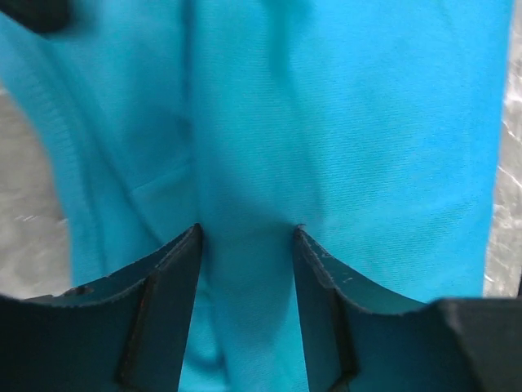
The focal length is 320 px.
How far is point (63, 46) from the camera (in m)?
0.124
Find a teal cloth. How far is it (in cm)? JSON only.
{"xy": [250, 118], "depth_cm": 13.2}
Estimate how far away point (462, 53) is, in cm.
14.7
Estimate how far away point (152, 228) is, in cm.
14.6
